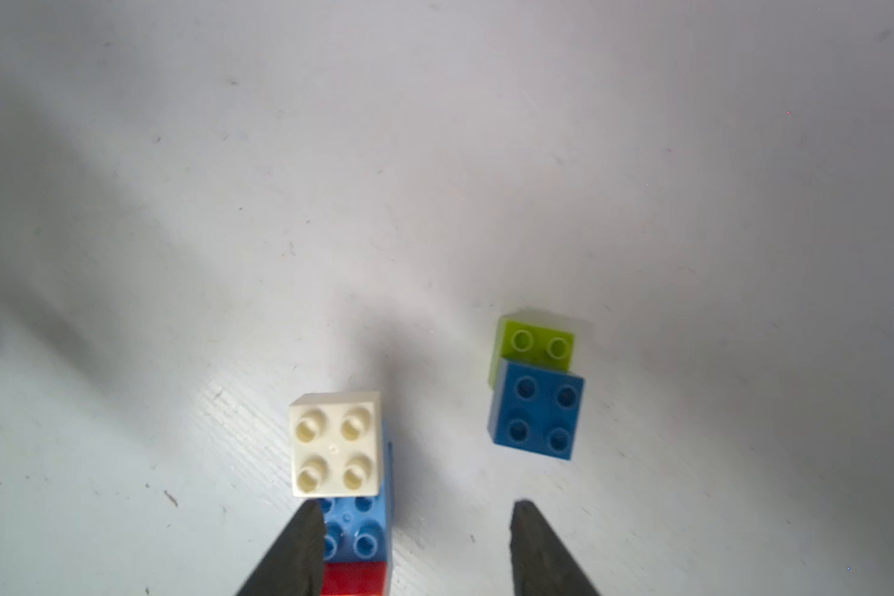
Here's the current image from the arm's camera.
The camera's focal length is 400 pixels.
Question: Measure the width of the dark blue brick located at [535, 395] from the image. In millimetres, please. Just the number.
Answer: 34

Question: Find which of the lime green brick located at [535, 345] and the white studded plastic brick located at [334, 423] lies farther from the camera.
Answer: lime green brick

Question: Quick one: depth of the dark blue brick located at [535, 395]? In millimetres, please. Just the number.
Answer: 160

